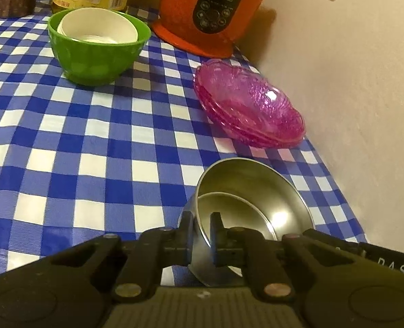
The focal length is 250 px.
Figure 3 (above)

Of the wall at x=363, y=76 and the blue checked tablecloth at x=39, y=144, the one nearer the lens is the blue checked tablecloth.
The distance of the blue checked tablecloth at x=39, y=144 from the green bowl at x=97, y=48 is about 12.4 cm.
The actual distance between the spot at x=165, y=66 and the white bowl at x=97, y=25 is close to 14.1 cm.
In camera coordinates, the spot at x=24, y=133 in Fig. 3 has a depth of 22.0 cm.
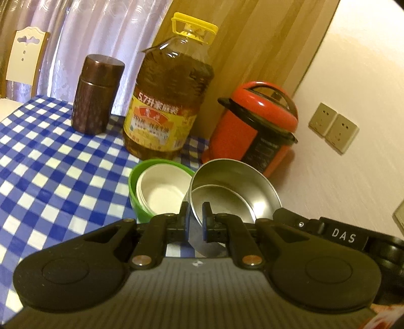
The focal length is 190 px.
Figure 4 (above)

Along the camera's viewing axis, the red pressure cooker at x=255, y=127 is 40.3 cm out.
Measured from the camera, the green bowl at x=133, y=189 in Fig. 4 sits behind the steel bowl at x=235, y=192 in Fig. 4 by 4.4 cm.
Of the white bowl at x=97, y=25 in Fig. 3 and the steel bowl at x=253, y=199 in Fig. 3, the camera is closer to the steel bowl.
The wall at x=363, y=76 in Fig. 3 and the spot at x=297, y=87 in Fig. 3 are 15.5 cm apart.
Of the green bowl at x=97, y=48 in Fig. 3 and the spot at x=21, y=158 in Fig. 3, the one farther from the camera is the green bowl at x=97, y=48 in Fig. 3.
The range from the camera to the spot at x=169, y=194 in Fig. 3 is 24.7 cm.
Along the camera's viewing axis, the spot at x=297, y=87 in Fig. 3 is 47.6 cm out.
